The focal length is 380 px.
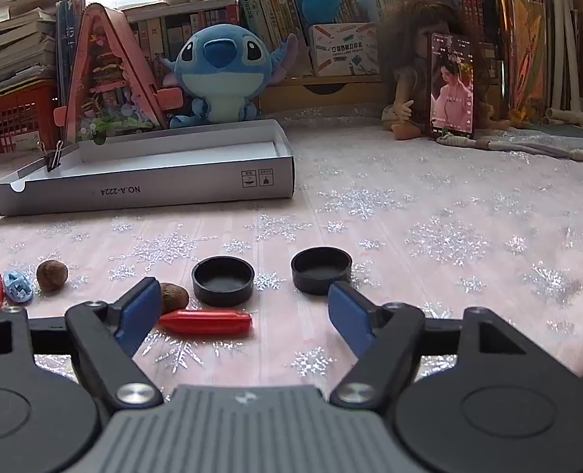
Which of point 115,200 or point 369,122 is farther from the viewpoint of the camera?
point 369,122

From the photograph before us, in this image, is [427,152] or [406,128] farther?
[406,128]

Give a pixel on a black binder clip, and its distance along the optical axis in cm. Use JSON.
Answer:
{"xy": [55, 160], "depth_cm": 41.9}

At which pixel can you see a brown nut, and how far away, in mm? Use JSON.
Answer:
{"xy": [174, 297], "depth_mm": 176}

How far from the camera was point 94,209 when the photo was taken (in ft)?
1.020

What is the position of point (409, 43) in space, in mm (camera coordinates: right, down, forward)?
(196, -299, 525)

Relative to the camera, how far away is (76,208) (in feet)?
1.012

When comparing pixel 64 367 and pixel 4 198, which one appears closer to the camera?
pixel 64 367

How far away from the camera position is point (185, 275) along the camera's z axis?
0.218 metres

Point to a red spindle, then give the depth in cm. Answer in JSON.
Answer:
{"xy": [205, 323], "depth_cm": 16.9}

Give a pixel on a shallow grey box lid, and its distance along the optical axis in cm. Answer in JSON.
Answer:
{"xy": [151, 180], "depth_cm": 30.6}

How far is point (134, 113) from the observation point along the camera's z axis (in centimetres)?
52.3

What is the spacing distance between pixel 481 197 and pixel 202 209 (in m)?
0.244

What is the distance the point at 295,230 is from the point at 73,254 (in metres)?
0.162

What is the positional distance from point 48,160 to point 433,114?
21.23 inches

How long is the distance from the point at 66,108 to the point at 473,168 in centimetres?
57.6

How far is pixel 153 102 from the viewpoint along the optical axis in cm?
52.2

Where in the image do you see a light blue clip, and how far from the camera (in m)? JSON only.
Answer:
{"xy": [18, 286], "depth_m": 0.180}

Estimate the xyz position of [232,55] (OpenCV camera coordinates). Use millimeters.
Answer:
(-82, -258, 493)

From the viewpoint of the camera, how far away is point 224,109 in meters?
0.528

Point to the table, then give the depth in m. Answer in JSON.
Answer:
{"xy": [455, 226], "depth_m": 0.259}

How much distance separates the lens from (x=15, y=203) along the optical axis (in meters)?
0.299

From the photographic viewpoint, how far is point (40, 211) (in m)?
0.306
